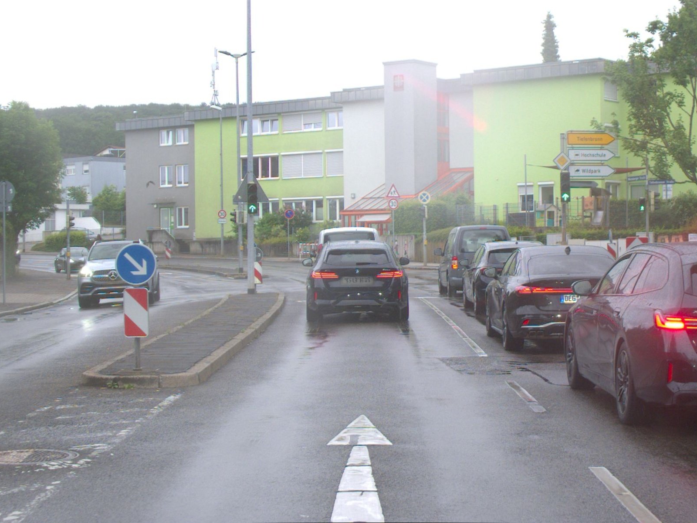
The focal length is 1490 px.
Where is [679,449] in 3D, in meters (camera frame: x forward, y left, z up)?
(11.10, -2.47, -1.39)

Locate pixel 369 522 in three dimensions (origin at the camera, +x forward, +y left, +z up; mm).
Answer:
(7960, -110, -1381)

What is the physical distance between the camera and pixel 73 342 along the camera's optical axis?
1539 cm

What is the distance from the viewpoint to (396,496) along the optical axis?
28.9 feet

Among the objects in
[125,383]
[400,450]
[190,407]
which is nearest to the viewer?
[400,450]

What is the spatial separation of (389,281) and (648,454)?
15852 millimetres

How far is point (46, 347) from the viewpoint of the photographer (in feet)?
50.4

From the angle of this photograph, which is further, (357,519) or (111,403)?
(111,403)

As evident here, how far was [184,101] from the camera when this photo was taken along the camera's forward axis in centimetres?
1558

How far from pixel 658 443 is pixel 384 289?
15841 mm

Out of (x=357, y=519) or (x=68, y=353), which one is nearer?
(x=357, y=519)

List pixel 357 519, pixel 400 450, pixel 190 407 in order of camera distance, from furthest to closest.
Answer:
pixel 190 407
pixel 400 450
pixel 357 519

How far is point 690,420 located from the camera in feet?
36.6

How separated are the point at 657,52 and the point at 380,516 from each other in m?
64.2

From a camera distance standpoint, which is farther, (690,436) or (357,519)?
(690,436)

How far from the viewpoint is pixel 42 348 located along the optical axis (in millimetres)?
15377

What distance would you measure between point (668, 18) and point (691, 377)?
57621mm

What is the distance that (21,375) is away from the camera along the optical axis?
601 inches

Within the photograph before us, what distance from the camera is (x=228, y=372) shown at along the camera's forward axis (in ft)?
54.7

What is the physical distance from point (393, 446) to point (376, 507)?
2380 millimetres

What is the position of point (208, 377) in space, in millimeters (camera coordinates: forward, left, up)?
(15441, 1446, -1191)

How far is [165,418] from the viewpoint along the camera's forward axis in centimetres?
1242

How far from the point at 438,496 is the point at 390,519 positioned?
843 millimetres
